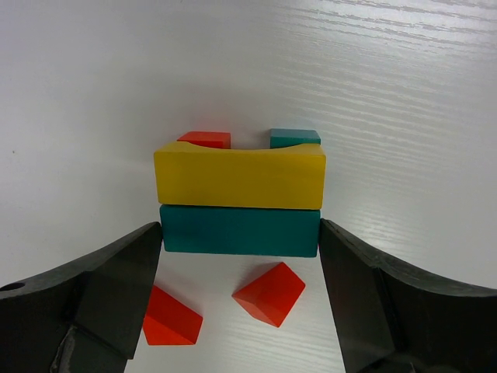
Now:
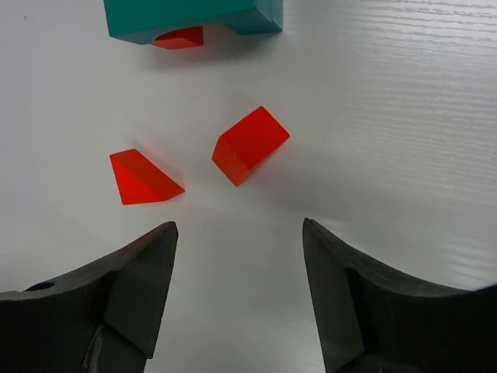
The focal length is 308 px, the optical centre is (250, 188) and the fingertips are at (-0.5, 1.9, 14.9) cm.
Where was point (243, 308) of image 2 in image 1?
out of view
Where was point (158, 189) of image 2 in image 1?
[186, 333]
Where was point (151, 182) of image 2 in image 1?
[179, 326]
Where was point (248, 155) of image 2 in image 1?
[278, 303]
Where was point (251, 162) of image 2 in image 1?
[284, 309]
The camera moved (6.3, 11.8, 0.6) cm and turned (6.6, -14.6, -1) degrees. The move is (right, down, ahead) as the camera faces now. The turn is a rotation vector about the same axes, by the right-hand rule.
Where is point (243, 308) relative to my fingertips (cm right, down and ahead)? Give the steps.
Same point in image 1: out of view, so can't triangulate
Depth: about 22.3 cm
Right of the camera = (x - centre x) * depth / focal length = (243 - 250) * 22.3 / 308 = -0.5 cm
Down from the camera = (y - centre y) * depth / focal length = (308 - 188) * 22.3 / 308 = 8.7 cm
From the fingertips = (right, down, depth) - fingertips = (-0.5, 8.7, 22.3) - (-0.5, 1.9, 14.9) = (0.0, 6.8, 7.4) cm
Is that point where the fingertips would close? no
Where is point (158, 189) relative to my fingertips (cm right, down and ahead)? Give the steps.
Same point in image 1: (186, 333)
Lens distortion: small
Corrected for the turn = (186, 333) rotated by (-6.6, 14.6, 1) degrees = (261, 375)
Shift in y = 375 - 189 = 186 px
Pixels from centre = 375 - 188 = 187 px
Depth = (focal length * move down - pixels from centre * move ahead) / shift = (308 * 11.8 - 187 * 0.6) / 186 = (3634.4 - 112.2) / 186 = 3522.2 / 186 = 18.9 cm
Right of the camera = (x - centre x) * depth / focal length = (158 - 250) * 18.9 / 308 = -5.6 cm
Down from the camera = (y - centre y) * depth / focal length = (189 - 188) * 18.9 / 308 = 0.1 cm
From the fingertips = (right, down, depth) - fingertips = (-5.6, 0.1, 18.9) - (-0.5, 1.9, 14.9) = (-5.1, -1.8, 4.0) cm
Is that point where the fingertips would close? no
